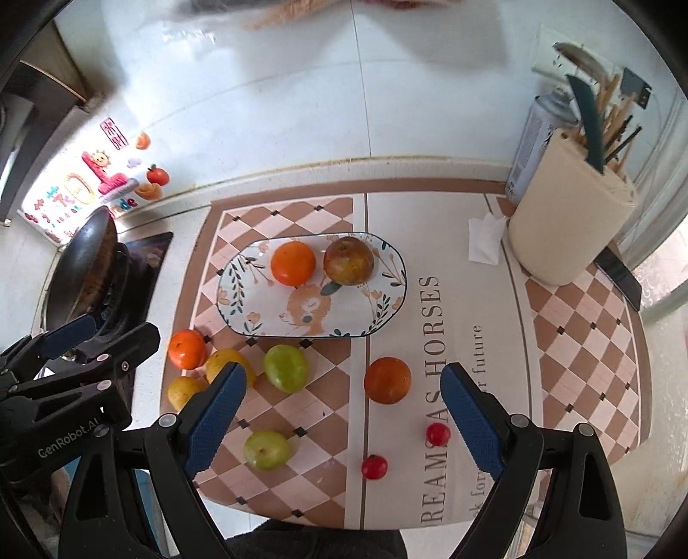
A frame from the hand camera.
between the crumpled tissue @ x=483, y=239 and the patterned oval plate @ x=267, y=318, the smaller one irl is the crumpled tissue.
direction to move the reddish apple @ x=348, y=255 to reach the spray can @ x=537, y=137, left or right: right
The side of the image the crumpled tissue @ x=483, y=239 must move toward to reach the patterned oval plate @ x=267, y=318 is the left.
